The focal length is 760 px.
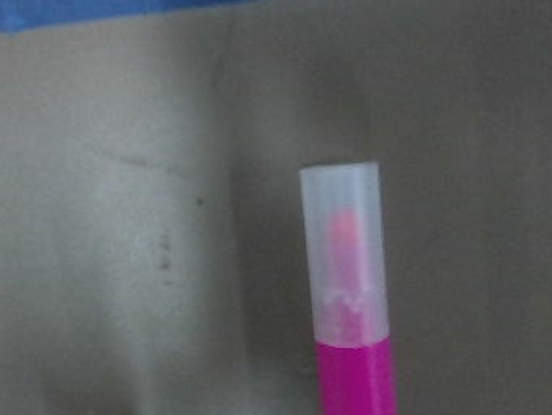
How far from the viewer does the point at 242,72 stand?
0.16 m

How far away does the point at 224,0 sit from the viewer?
0.15m

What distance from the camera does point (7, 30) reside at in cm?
15.4

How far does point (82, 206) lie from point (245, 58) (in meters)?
0.04

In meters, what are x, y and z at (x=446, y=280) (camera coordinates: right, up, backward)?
(0.036, -0.016, -0.161)

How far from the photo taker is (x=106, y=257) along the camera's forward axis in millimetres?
158

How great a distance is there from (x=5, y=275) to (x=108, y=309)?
0.074 feet

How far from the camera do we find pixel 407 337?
0.16 meters

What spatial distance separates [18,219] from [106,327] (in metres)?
0.03

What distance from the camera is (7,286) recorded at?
0.16m

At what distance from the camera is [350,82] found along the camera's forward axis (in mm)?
157

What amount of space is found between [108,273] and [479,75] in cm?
8.7

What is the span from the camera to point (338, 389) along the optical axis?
0.16 meters

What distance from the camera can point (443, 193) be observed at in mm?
159

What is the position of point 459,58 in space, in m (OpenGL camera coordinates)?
(0.037, 0.030, -0.157)

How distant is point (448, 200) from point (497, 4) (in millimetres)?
40

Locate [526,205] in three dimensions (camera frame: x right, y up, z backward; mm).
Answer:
(53, 0, -160)

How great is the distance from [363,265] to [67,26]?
0.253 ft
